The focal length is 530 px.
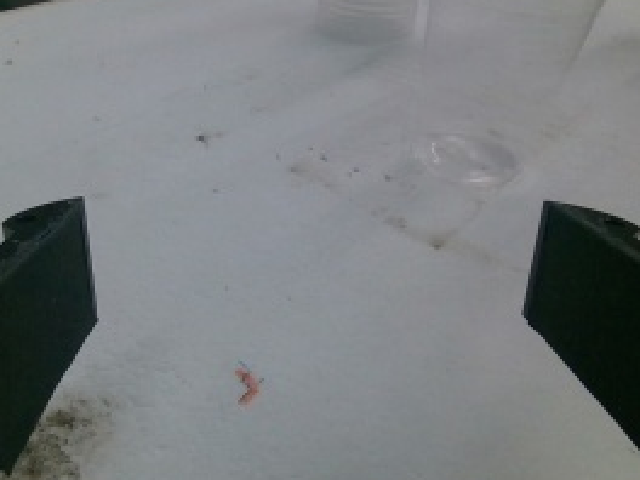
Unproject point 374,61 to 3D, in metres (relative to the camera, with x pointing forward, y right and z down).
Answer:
(0.340, 0.034, -0.115)

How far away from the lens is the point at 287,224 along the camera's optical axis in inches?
8.05

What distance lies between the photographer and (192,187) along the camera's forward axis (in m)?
0.217

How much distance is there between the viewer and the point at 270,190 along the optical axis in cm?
22.1

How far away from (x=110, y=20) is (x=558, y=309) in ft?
1.238

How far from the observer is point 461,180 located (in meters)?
0.239

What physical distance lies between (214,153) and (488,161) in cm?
12.8

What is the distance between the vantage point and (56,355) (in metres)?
0.082

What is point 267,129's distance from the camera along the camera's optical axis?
0.855 ft

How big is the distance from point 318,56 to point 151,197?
0.178m

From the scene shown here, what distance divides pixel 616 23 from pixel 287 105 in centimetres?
31.6

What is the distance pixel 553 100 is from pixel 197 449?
0.278 metres

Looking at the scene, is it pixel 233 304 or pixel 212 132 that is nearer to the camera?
pixel 233 304

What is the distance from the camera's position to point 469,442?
0.142 m

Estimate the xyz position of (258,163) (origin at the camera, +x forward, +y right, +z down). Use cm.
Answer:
(23.5, -2.8, -3.4)

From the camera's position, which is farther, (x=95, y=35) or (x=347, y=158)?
(x=95, y=35)

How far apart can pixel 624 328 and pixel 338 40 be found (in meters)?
0.322

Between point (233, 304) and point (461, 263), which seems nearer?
point (233, 304)

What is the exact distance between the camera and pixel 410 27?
0.374 m

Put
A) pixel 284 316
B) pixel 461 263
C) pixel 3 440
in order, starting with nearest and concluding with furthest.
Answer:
pixel 3 440, pixel 284 316, pixel 461 263

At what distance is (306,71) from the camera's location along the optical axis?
31.9cm

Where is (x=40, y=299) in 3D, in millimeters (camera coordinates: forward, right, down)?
(75, -42, 9)

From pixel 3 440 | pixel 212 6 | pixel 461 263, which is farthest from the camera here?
pixel 212 6
